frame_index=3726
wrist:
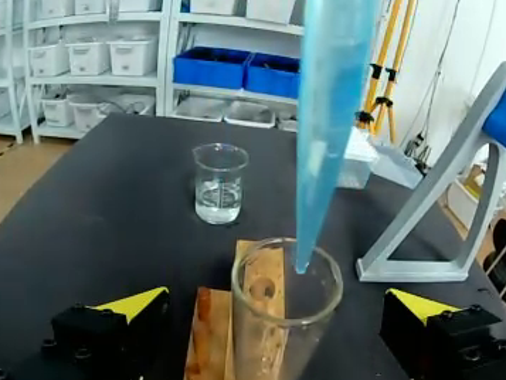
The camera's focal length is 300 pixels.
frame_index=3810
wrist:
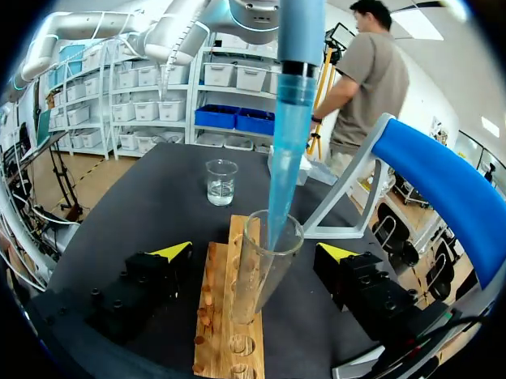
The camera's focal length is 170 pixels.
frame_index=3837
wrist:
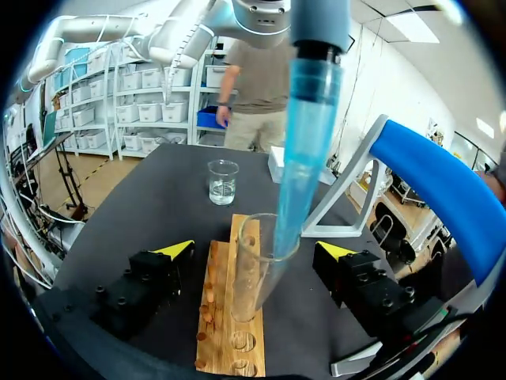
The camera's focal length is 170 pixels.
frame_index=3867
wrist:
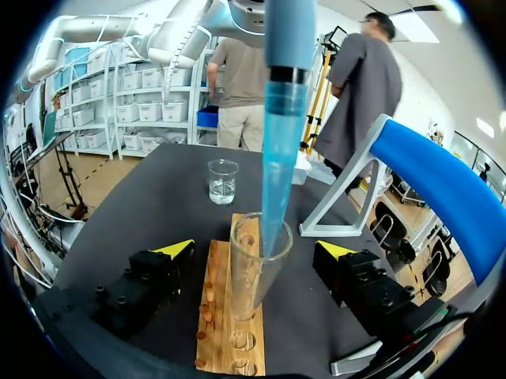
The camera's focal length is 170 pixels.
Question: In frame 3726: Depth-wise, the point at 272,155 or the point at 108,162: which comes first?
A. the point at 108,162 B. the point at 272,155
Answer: A. the point at 108,162

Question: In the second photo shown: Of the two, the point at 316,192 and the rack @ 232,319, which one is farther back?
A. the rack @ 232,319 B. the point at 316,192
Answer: B. the point at 316,192

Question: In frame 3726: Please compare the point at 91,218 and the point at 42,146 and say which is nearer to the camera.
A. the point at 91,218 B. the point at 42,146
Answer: A. the point at 91,218

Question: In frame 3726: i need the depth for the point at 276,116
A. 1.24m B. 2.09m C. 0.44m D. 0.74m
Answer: B. 2.09m

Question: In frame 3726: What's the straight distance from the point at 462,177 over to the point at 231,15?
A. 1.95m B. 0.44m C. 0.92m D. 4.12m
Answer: A. 1.95m

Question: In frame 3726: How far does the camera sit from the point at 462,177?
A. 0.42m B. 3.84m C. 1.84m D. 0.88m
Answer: C. 1.84m

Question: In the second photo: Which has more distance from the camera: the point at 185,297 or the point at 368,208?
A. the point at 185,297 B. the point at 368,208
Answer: B. the point at 368,208

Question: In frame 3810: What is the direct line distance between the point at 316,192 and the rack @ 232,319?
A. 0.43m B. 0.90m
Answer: A. 0.43m

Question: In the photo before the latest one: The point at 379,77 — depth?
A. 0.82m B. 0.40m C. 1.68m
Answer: C. 1.68m

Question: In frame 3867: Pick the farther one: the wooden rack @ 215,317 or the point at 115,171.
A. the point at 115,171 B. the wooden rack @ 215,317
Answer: A. the point at 115,171

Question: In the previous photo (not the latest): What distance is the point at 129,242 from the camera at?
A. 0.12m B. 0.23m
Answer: B. 0.23m

